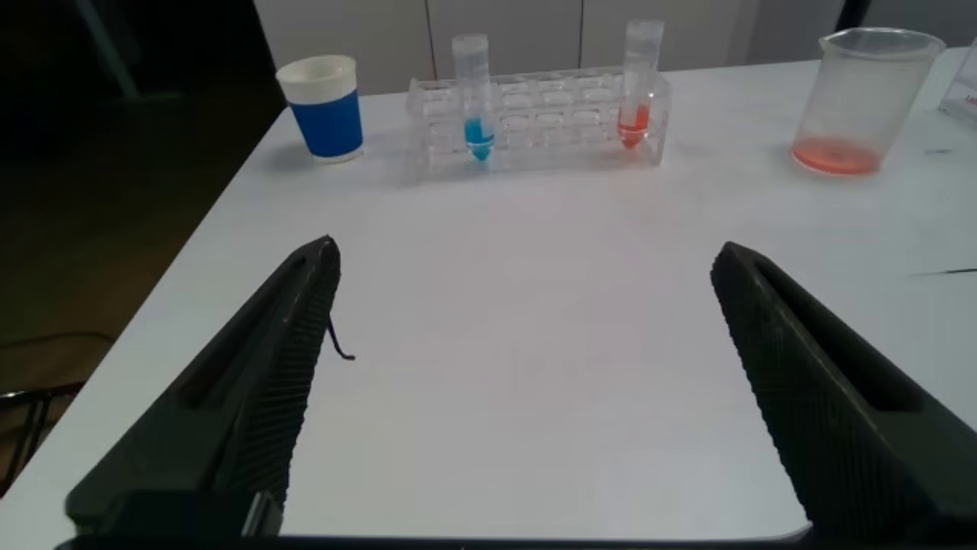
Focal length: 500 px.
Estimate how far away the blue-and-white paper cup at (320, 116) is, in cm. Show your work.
Actual span ≈ 10.9 cm
Edge pixels: (314, 56), (325, 161)
Span in pixels = sqrt((325 - 314)^2 + (161 - 56)^2) = 106 px
Distance from the camera = focal length * actual span / span in pixels = 500 * 10.9 / 106 = 51.4 cm
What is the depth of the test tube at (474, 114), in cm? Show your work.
Actual span ≈ 10.8 cm
Edge pixels: (469, 36), (478, 159)
Span in pixels = sqrt((478 - 469)^2 + (159 - 36)^2) = 123 px
Distance from the camera = focal length * actual span / span in pixels = 500 * 10.8 / 123 = 43.9 cm
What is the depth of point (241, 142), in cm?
242.4
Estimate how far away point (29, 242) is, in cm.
189.8
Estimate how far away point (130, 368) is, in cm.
32.8
